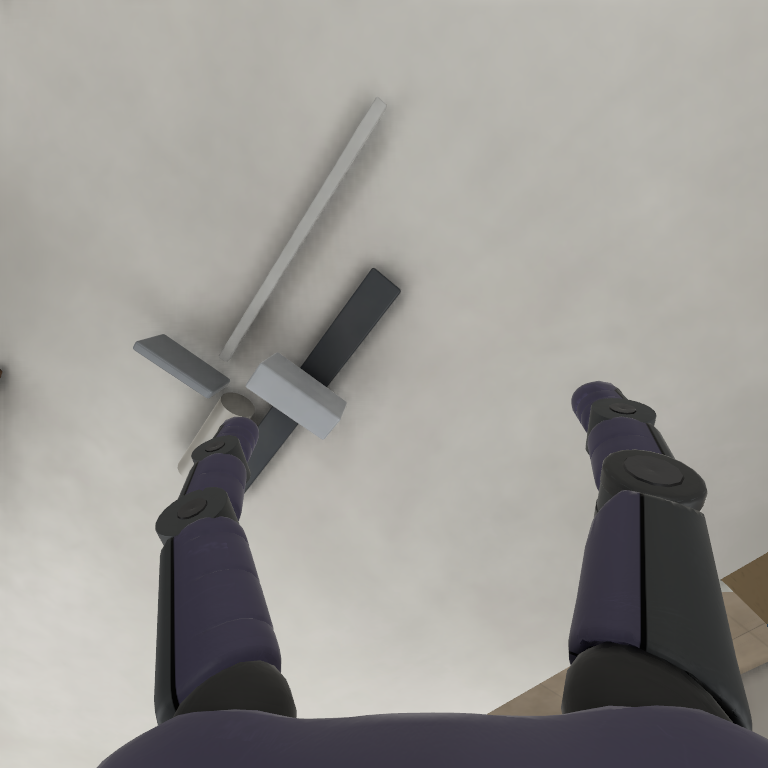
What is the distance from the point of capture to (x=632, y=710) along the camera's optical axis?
0.037 meters

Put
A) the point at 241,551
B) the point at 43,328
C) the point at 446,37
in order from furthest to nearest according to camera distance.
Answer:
the point at 43,328 > the point at 446,37 > the point at 241,551

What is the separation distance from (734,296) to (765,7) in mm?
156

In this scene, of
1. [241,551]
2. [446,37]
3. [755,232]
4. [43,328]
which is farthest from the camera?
[43,328]

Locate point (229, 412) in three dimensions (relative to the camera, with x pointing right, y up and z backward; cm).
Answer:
(-11.9, -2.2, -24.2)

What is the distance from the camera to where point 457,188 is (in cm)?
20.7

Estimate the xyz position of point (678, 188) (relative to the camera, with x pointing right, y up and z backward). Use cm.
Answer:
(18.7, 12.4, -20.1)

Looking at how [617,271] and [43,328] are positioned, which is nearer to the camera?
[617,271]

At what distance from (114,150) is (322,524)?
1.093 ft

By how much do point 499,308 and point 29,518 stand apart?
0.505m

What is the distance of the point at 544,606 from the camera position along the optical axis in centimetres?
33.4

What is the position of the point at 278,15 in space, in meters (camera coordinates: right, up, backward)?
(-0.061, 0.213, -0.183)

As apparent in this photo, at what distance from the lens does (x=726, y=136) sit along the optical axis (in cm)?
19.1

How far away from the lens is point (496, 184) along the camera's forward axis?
0.206m

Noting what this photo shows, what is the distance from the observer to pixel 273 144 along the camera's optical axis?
0.205 m

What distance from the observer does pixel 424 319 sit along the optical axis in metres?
0.238

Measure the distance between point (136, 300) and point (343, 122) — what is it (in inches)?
7.85

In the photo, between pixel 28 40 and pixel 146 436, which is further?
pixel 146 436

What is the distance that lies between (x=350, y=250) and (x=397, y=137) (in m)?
0.073

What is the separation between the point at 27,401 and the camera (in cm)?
28.1

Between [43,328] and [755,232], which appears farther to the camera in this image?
[43,328]

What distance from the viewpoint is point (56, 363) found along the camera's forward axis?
267 millimetres

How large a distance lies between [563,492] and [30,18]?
1.635ft
